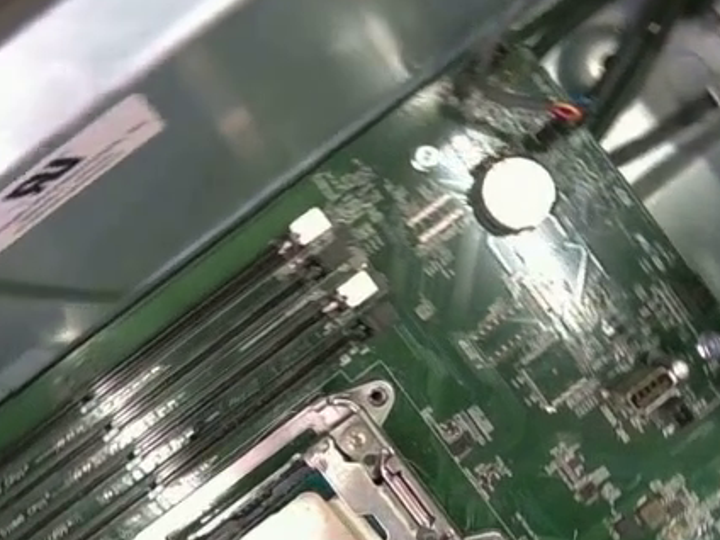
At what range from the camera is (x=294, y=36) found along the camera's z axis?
0.097 metres

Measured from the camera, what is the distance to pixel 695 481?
204mm

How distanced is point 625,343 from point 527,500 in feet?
0.180

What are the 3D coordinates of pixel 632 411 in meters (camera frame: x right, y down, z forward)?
(0.081, 0.042, 0.203)

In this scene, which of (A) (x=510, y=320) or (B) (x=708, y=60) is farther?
(B) (x=708, y=60)

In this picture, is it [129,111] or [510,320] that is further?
[510,320]

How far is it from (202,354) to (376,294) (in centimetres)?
5.2

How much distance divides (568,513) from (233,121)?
155mm

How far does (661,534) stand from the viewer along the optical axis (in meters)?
0.202

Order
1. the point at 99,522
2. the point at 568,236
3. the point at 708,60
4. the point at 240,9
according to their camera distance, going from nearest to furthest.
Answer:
the point at 240,9 → the point at 99,522 → the point at 568,236 → the point at 708,60

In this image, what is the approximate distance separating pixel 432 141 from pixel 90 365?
0.118 meters

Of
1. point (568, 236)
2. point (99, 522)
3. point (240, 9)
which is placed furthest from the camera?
point (568, 236)

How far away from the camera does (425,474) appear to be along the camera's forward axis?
196 millimetres

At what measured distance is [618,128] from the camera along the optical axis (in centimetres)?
22.3

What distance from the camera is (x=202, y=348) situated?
0.618 feet

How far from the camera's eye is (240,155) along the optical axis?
5.37 inches

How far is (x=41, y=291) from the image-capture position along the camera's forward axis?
12.0 cm

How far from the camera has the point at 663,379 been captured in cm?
20.3

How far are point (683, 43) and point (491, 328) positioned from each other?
0.116 m

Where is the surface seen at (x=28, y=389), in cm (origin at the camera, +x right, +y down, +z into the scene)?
(-9.5, 3.4, 18.3)

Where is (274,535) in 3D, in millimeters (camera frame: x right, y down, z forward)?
(-24, 74, 181)

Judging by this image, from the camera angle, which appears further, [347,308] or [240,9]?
[347,308]

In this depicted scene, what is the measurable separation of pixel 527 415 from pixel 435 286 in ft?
0.154
